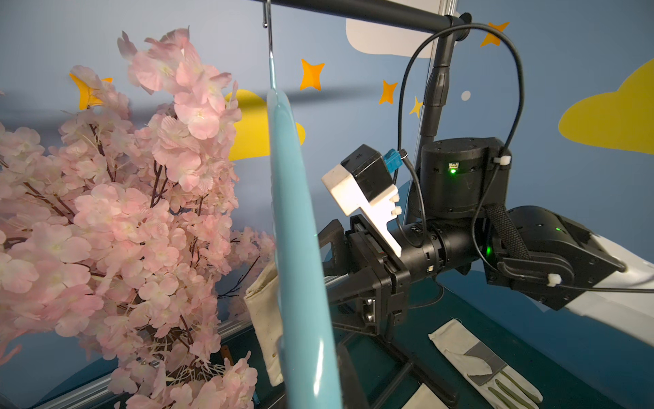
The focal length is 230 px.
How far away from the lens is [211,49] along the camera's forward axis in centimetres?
40.3

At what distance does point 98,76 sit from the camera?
0.34 metres

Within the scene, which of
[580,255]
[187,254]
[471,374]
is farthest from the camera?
[187,254]

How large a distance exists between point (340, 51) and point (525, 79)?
0.46m

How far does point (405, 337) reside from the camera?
67.5 cm

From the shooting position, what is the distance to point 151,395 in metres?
0.06

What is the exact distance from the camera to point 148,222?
28.1 centimetres

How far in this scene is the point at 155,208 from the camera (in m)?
0.29

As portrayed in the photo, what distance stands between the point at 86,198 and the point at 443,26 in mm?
457

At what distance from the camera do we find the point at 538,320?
0.65 meters

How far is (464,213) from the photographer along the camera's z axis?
20.5 cm

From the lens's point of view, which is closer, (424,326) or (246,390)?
(246,390)

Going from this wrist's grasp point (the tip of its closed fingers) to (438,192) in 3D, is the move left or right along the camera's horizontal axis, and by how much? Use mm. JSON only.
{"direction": "right", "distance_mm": 105}

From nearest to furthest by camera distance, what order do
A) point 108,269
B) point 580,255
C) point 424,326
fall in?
point 580,255, point 108,269, point 424,326

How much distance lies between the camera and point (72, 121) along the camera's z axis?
0.956 feet

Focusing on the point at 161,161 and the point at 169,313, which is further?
the point at 169,313

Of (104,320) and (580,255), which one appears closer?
(580,255)

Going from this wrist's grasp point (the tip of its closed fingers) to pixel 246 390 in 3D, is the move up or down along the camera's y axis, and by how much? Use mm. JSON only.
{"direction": "down", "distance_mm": 163}

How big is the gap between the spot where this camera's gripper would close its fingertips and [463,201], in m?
0.17

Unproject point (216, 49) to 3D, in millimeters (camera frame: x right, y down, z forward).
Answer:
(-189, -287, 407)

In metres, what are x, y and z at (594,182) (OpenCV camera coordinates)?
(0.609, -0.085, 0.511)

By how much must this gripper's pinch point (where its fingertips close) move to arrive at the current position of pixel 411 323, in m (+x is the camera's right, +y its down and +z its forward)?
(0.278, 0.245, 0.618)

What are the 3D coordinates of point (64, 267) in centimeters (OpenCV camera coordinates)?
(-22.8, 3.6, 20.1)

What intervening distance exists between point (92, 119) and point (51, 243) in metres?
0.20

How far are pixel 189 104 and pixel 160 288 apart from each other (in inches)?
8.70

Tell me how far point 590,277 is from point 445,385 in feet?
1.60

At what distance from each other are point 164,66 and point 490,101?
763 mm
